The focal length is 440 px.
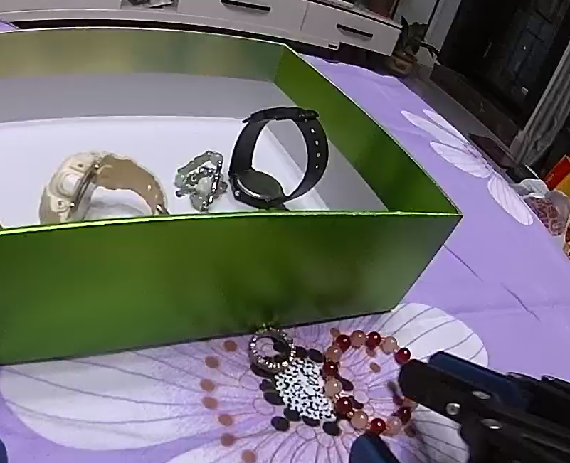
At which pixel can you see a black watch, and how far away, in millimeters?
(272, 164), 318 millimeters

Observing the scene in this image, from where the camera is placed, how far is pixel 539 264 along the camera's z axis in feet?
1.27

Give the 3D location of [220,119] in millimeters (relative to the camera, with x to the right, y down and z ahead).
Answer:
(-48, -91, 343)

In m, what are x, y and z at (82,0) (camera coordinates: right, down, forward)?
(-0.726, -0.975, 1.454)

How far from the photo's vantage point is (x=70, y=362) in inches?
6.07

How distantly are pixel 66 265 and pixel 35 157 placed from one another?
0.525 feet

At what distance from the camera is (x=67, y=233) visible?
113mm

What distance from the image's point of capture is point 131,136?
288 mm

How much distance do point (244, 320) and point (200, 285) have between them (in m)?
0.04

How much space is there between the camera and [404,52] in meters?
2.46

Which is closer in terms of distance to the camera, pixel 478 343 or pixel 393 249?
pixel 393 249

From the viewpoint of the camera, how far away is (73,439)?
0.433 feet

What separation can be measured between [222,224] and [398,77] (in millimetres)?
2689

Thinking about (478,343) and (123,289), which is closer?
(123,289)

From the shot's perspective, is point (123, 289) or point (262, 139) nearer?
point (123, 289)

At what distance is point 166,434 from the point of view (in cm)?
14.8

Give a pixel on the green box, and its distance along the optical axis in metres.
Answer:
[106, 296], 0.139 metres

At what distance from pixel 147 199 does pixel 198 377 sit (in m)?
0.10

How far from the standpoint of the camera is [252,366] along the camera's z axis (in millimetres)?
187
